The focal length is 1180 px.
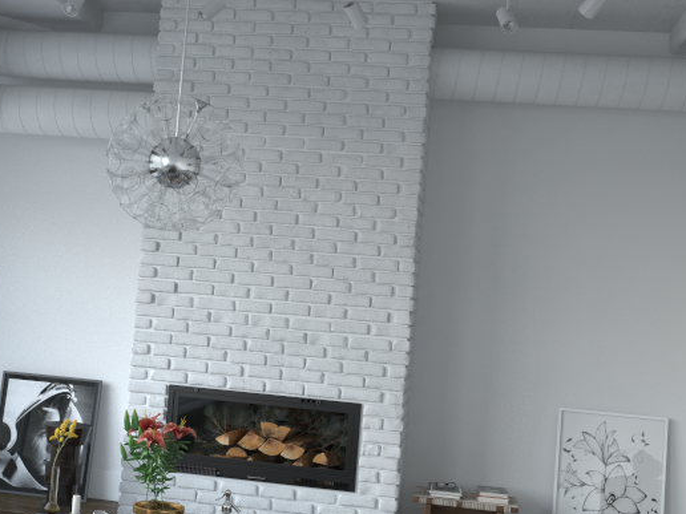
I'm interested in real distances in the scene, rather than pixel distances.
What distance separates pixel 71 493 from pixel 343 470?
1595 millimetres

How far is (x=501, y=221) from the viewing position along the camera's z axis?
7.44 m

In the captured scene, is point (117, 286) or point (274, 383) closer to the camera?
point (274, 383)

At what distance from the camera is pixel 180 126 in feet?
15.7

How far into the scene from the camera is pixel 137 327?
707 cm

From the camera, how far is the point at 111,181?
4.67m

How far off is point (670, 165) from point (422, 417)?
2.17 metres

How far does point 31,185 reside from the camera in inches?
307

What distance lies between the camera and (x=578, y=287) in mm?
7370

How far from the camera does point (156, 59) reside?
7.11 m

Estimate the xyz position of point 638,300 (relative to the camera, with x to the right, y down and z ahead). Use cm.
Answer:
(179, 26, 733)

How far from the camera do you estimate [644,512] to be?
7208mm

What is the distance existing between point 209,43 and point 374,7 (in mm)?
1015

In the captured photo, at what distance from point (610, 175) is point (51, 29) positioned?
378cm

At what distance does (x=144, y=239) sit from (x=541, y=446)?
274 cm

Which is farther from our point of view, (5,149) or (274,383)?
(5,149)

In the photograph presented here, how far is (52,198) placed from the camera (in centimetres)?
777

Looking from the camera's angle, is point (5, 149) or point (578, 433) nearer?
point (578, 433)

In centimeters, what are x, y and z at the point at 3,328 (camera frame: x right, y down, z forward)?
(-228, 48, 778)

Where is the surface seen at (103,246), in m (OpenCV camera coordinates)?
(-1.59, -0.07, 7.72)

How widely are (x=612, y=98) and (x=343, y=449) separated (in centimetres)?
257
